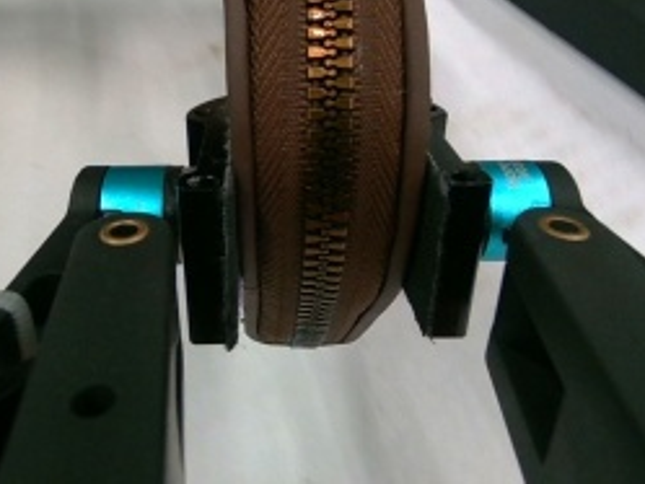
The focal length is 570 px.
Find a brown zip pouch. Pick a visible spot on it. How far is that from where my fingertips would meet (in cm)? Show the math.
Where the fingertips would meet: at (310, 205), depth ~ 11.2 cm
Brown zip pouch: at (325, 24), depth ~ 7.9 cm
Forward = object depth - fingertip depth = 7.9 - 11.2 = -3.3 cm
Right of the fingertips ~ -0.1 cm
Down from the fingertips ~ -2.7 cm
Straight-line distance = sqrt(forward**2 + right**2 + down**2) = sqrt((-3.3)**2 + (-0.1)**2 + (-2.7)**2) = 4.3 cm
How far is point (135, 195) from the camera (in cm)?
8.7
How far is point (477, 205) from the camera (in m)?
0.080
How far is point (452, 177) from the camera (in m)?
0.082
